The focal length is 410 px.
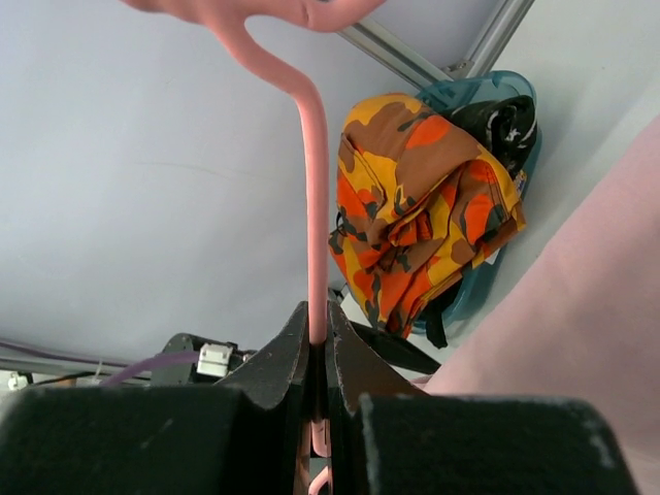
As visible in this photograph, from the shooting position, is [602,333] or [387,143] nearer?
[602,333]

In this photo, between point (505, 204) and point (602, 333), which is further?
point (505, 204)

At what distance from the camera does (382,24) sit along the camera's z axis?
61.4 centimetres

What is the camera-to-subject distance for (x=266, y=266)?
0.79 meters

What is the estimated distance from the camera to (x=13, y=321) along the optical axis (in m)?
0.68

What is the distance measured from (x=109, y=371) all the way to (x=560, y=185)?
83.7 centimetres

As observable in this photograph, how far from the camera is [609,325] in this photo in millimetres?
133

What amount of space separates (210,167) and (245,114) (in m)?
0.10

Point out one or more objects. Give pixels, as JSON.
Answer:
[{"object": "teal basket", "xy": [493, 93]}]

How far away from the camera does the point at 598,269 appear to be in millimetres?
131

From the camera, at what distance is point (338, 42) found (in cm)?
59.5

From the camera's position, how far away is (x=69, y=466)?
3.0 cm

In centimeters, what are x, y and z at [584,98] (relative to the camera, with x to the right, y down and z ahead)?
(32.7, -19.6, 51.3)

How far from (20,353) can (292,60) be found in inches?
26.72

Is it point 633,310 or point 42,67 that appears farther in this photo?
point 42,67

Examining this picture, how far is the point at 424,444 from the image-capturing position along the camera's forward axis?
0.03 metres

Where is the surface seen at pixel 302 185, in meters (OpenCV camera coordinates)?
(-0.048, -0.116, 0.714)

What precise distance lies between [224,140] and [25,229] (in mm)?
327
